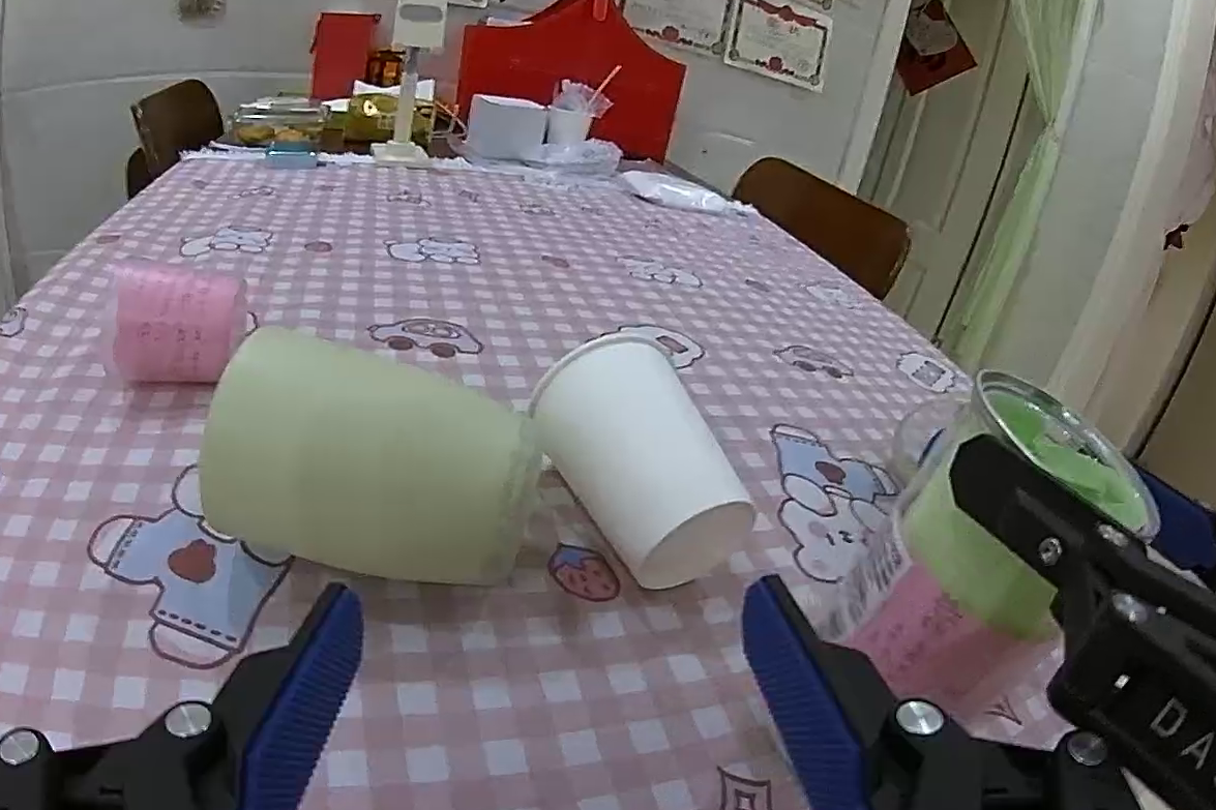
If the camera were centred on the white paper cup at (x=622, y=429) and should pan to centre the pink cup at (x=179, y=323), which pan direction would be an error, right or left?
right
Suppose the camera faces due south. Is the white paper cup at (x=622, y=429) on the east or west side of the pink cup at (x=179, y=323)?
west
